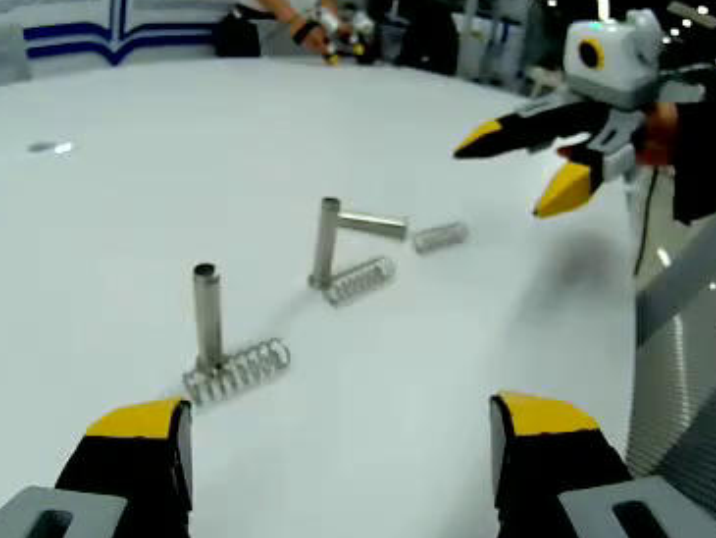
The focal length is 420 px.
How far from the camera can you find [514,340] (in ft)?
0.803

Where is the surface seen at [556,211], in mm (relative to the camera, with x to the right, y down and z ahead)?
(127, -33, 242)

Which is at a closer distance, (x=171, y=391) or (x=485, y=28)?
(x=171, y=391)

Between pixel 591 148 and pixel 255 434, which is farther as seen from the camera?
pixel 591 148

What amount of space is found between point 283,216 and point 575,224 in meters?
0.317

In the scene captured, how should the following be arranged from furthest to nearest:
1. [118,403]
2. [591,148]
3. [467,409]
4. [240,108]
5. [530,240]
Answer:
[240,108] → [530,240] → [591,148] → [467,409] → [118,403]

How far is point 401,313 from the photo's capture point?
10.00 inches

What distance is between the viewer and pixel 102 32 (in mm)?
1586

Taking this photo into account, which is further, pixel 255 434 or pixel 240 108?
pixel 240 108

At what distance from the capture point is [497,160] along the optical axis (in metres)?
0.586

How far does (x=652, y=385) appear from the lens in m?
0.238

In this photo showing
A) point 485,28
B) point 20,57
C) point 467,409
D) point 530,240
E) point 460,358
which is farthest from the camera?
point 485,28

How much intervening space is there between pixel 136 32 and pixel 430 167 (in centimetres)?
211.9

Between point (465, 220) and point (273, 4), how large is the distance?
114.2 cm

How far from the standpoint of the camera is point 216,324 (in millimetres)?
173

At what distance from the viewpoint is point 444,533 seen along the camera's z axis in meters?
0.139

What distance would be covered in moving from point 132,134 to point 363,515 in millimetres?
491

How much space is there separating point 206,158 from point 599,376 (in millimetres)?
409

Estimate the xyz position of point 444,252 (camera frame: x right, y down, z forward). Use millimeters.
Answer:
(68, -12, 324)

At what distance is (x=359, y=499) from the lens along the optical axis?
14.9 cm

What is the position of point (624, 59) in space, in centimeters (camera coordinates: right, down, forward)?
(20.3, -14.5, 23.4)

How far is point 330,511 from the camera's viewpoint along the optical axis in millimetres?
143

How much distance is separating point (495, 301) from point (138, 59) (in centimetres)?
234.8
